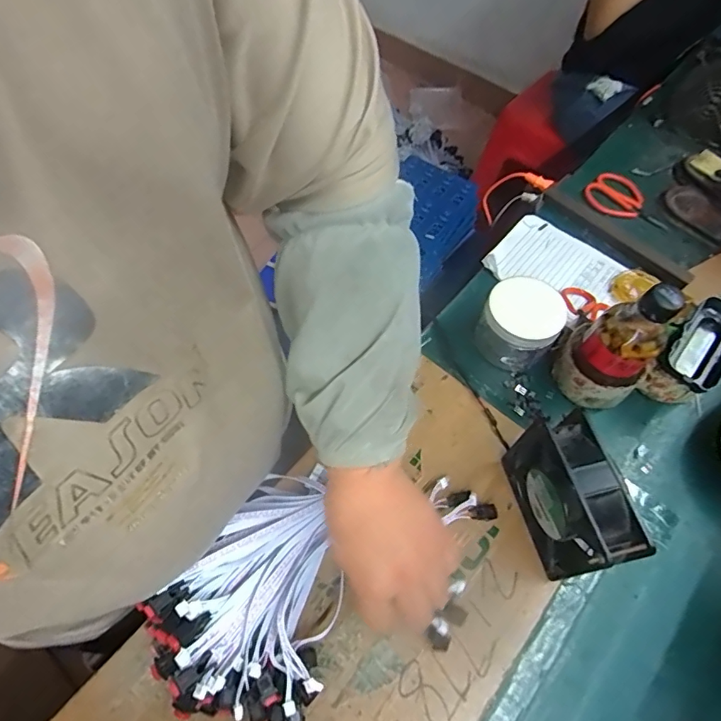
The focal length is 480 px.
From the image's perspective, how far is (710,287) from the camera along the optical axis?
58.3 centimetres

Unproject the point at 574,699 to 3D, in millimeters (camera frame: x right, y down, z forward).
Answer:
(179, 284, 399)

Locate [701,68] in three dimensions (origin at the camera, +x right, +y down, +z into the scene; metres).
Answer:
(0.499, -0.426, 0.697)

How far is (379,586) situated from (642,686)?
0.274 meters

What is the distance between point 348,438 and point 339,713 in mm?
235

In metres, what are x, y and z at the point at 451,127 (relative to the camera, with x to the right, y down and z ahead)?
(0.353, -0.906, 1.855)

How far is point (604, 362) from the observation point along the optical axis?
1.505 ft

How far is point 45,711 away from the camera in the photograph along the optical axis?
29.23 inches

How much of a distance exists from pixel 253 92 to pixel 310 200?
0.080 m

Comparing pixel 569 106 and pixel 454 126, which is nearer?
pixel 569 106

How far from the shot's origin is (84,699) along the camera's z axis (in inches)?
14.65

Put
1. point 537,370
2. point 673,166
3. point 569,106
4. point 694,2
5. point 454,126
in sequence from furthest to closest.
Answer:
point 454,126
point 569,106
point 694,2
point 673,166
point 537,370

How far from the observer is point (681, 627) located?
427mm

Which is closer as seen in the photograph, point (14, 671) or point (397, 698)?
point (397, 698)

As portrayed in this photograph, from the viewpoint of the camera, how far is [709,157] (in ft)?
2.238

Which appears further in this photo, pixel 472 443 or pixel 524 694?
pixel 472 443

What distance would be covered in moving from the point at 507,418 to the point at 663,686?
25.9cm

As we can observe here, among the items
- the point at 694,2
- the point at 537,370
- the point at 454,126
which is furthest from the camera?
the point at 454,126

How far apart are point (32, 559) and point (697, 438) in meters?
0.589

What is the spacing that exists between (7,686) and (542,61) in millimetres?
1728

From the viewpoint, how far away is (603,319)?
1.493 ft

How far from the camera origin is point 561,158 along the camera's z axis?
3.679 feet

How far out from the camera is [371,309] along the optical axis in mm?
322
